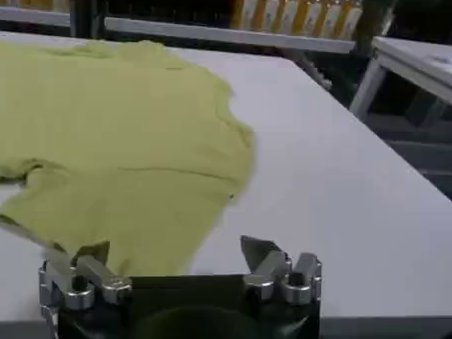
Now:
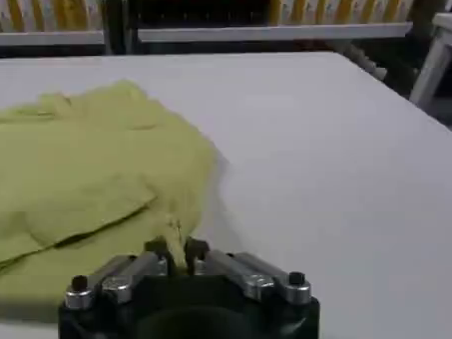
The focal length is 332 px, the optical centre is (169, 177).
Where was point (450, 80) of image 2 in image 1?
[383, 98]
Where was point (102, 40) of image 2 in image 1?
[67, 23]
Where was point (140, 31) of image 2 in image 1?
[107, 19]
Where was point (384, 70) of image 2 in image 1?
[330, 82]
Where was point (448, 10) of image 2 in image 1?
[384, 35]
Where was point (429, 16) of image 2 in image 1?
[369, 38]
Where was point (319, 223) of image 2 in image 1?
[265, 202]
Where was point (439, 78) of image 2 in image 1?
[374, 94]
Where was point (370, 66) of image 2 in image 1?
[319, 77]
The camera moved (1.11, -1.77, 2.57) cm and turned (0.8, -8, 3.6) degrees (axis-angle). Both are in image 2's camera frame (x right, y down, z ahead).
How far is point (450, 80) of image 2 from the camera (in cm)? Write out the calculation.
In image 1: (383, 98)
Lens distortion: small
With the camera's turn undone = (383, 98) rotated by (-0.8, 8, -3.6) degrees = (448, 78)
Disparity in x = 448 - 450 = -2 px, too small to triangulate
Depth by eye: about 201.9 cm
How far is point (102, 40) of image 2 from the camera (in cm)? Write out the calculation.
In image 1: (67, 23)
Lens distortion: small
With the camera's turn undone = (67, 23) rotated by (-0.8, 8, -3.6) degrees = (108, 39)
Disparity in x = 108 - 102 = 6 px, too small to triangulate
Depth by eye: about 110.5 cm
